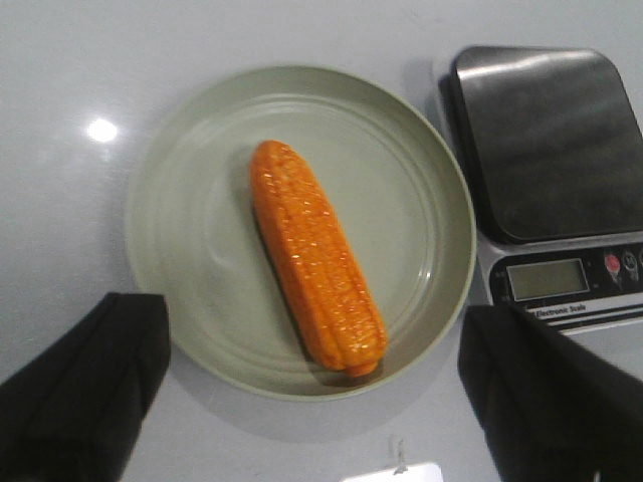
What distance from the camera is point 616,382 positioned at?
2.97 inches

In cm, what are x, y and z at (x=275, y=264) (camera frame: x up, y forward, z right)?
(-2.4, 25.8, -2.4)

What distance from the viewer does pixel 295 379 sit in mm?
251

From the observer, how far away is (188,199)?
276mm

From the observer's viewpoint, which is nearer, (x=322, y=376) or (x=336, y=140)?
(x=322, y=376)

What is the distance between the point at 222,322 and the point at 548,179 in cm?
21.5

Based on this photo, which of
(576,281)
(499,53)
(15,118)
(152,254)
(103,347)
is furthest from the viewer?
(499,53)

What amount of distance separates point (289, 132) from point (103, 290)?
0.140 metres

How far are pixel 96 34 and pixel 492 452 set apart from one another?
31.8 centimetres

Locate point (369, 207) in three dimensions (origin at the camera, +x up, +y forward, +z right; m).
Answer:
(0.007, 0.307, 0.029)

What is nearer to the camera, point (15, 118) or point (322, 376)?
point (322, 376)

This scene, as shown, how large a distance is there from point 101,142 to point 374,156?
16.4 centimetres

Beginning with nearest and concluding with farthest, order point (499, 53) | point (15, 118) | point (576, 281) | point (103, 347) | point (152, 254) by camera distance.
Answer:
point (103, 347) → point (152, 254) → point (15, 118) → point (576, 281) → point (499, 53)

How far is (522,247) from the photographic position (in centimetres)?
30.5

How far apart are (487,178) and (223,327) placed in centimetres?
17.6

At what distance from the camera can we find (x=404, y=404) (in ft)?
0.916

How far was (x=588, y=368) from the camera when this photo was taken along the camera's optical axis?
0.257ft

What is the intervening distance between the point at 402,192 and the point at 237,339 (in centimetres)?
13.7

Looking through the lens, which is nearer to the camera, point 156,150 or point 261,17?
point 156,150

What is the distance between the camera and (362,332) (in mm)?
239

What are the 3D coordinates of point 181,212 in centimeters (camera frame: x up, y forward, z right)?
(0.3, 27.2, -7.8)

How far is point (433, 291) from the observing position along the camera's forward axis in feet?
0.950

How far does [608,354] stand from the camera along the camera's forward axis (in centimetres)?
32.2
